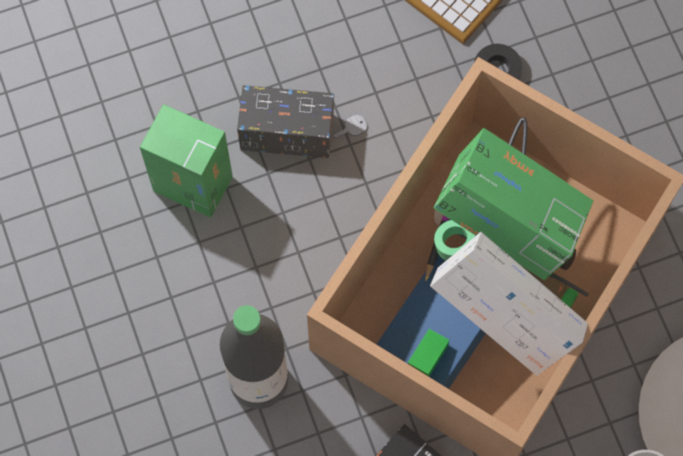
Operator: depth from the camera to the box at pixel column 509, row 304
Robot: 1.99 m
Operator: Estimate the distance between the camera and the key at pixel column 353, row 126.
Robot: 2.28 m
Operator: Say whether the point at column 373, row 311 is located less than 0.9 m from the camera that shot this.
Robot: no
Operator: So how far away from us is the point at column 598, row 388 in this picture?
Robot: 2.17 m
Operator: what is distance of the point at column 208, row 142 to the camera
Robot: 2.10 m
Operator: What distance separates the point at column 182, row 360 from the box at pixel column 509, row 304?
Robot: 0.45 m
